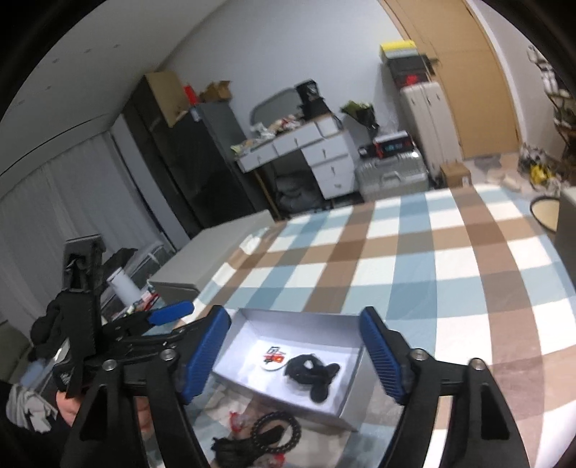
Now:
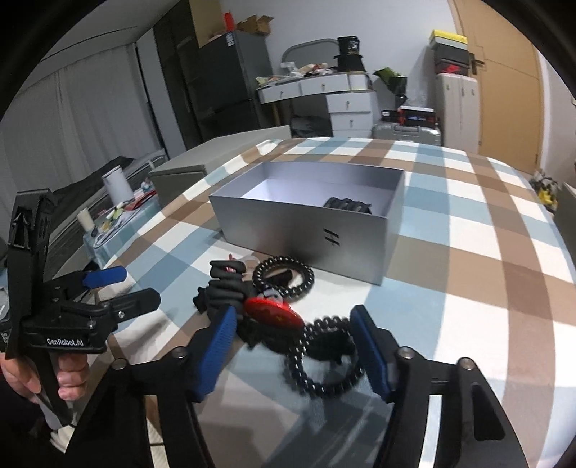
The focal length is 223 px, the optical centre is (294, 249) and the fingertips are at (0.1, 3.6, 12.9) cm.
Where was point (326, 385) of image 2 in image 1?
out of view
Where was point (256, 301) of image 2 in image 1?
out of view
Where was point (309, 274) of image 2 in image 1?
[295, 430]
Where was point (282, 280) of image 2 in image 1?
[274, 434]
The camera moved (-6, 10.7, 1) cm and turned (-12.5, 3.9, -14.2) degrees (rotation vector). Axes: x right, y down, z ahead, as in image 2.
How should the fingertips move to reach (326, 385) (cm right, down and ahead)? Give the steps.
Same point in image 1: out of view, so can't triangulate
Depth ~ 11.0 cm
Right of the camera ~ 1.9 cm
Down from the camera ~ 7.8 cm
Offset = (right, down, depth) - fingertips = (1.9, 7.8, 11.0) - (0.1, 3.6, 12.9) = (1.8, 4.2, -1.9) cm
Between the fingers? no
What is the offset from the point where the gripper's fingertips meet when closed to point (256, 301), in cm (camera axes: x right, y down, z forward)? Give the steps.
Same point in image 1: out of view, so can't triangulate
Depth ~ 12.9 cm
Right of the camera = (x - centre x) * depth / focal length = (256 - 294) * 12.9 / 223 = -2.2 cm
Down from the camera = (y - centre y) * depth / focal length = (301 - 249) * 12.9 / 223 = 3.0 cm
Offset = (right, down, depth) - fingertips = (-2.2, 3.0, 12.9) - (0.1, 3.6, 12.9) = (-2.3, -0.6, 0.0) cm
Between the fingers? maybe
